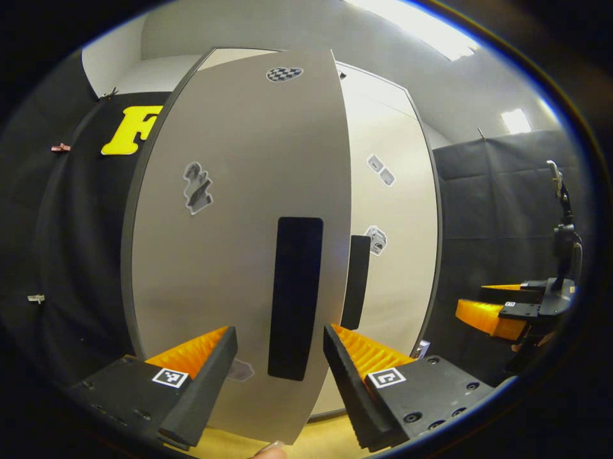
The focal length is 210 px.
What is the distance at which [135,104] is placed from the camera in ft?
1.71

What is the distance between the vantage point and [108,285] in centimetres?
45.8

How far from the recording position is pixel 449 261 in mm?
983

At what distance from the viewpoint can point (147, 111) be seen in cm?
56.0

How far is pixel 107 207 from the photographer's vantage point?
0.48 m

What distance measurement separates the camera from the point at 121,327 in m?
0.45

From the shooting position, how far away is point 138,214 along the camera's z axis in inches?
6.96

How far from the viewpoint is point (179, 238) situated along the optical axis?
17.7 centimetres

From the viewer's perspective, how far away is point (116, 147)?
0.49 metres
